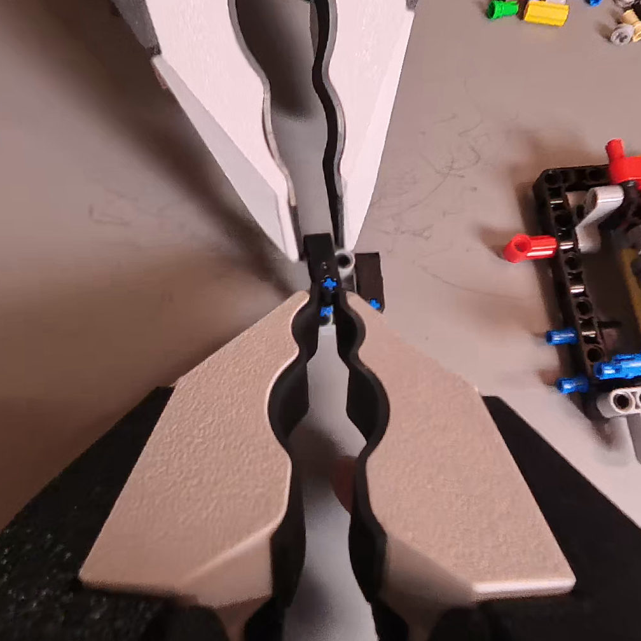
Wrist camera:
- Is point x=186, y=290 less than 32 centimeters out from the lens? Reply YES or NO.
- YES
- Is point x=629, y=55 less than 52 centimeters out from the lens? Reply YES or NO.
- YES
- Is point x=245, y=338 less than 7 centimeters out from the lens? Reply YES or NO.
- NO
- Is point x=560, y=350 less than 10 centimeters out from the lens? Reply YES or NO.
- NO
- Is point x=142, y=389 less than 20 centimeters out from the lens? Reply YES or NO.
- YES
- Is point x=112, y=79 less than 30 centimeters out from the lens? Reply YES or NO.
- YES
